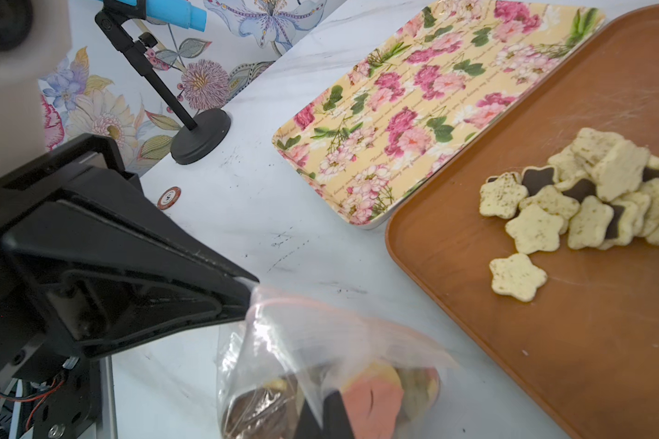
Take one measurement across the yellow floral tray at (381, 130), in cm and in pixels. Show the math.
Physical span ~ 29.7 cm
Opposite edges: (314, 189), (524, 3)
Apparent span = sqrt((524 - 314)**2 + (189 - 3)**2) = 281 px
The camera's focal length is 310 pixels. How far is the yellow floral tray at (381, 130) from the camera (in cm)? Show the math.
Depth = focal length * physical span / apparent span = 310 * 29.7 / 281 = 32.8 cm
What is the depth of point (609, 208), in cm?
17.4
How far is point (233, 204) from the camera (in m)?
0.381
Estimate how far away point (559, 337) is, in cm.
17.5
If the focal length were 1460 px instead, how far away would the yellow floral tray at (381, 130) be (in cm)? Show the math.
Depth = focal length * physical span / apparent span = 1460 * 29.7 / 281 = 154.3 cm
